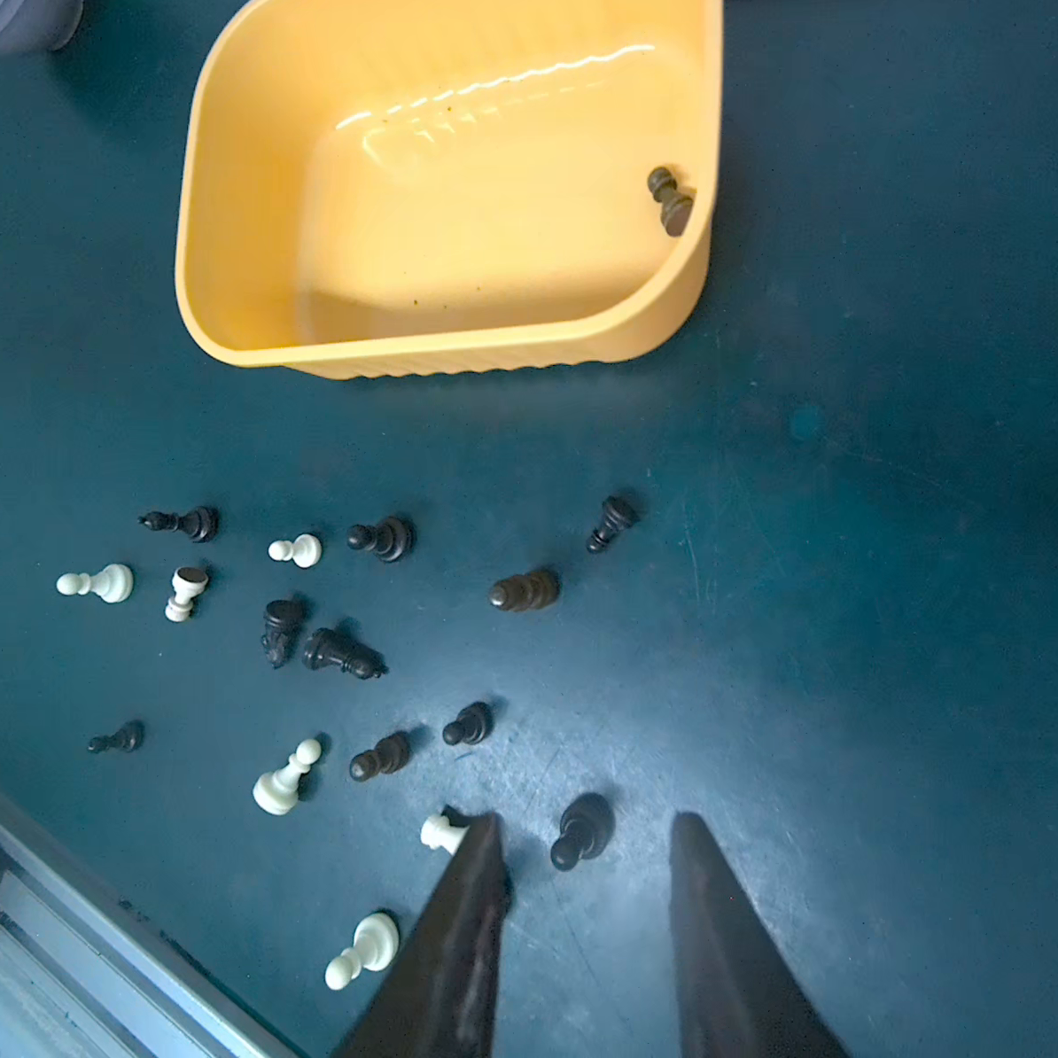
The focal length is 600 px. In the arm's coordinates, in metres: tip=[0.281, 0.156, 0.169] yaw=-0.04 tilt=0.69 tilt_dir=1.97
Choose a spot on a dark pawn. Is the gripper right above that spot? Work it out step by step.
Dark pawn: at (587, 820)
Going straight down, the gripper lands at: (700, 709)
Gap right in the picture ≈ -0.047 m
Gap up in the picture ≈ -0.044 m
Picture right, in the arm's axes = (cos(yaw), sin(yaw)) = (cos(-0.04), sin(-0.04)) = (0.999, -0.040)
Picture up, in the arm's axes = (-sin(yaw), cos(yaw)) = (0.040, 0.999)
Move = gap right × picture right + gap up × picture up = -0.047 × (0.999, -0.040) + (-0.044) × (0.040, 0.999) = (-0.049, -0.042) m
Target = tip + move = (0.281, 0.156) + (-0.049, -0.042) = (0.232, 0.114) m
Distance to move = √((-0.049)² + (-0.042)²) = 0.065 m
Lined up (within 0.02 m)? 0.065 ≥ 0.02, so no
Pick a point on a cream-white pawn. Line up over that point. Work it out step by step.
Cream-white pawn: at (375, 934)
Going straight down, the gripper lands at: (700, 709)
Gap right in the picture ≈ -0.151 m
Gap up in the picture ≈ -0.102 m
Picture right, in the arm's axes = (cos(yaw), sin(yaw)) = (cos(-0.04), sin(-0.04)) = (0.999, -0.040)
Picture up, in the arm's axes = (-sin(yaw), cos(yaw)) = (0.040, 0.999)
Move = gap right × picture right + gap up × picture up = -0.151 × (0.999, -0.040) + (-0.102) × (0.040, 0.999) = (-0.155, -0.096) m
Target = tip + move = (0.281, 0.156) + (-0.155, -0.096) = (0.126, 0.060) m
Distance to move = √((-0.155)² + (-0.096)²) = 0.182 m
Lined up already (within 0.02 m)? 0.182 ≥ 0.02, so no
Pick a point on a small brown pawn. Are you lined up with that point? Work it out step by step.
Small brown pawn: at (529, 590)
Going straight down, the gripper lands at: (700, 709)
Gap right in the picture ≈ -0.067 m
Gap up in the picture ≈ 0.045 m
Picture right, in the arm's axes = (cos(yaw), sin(yaw)) = (cos(-0.04), sin(-0.04)) = (0.999, -0.040)
Picture up, in the arm's axes = (-sin(yaw), cos(yaw)) = (0.040, 0.999)
Move = gap right × picture right + gap up × picture up = -0.067 × (0.999, -0.040) + 0.045 × (0.040, 0.999) = (-0.065, 0.048) m
Target = tip + move = (0.281, 0.156) + (-0.065, 0.048) = (0.216, 0.204) m
Distance to move = √((-0.065)² + 0.048²) = 0.081 m
Lined up (within 0.02 m)? 0.081 ≥ 0.02, so no
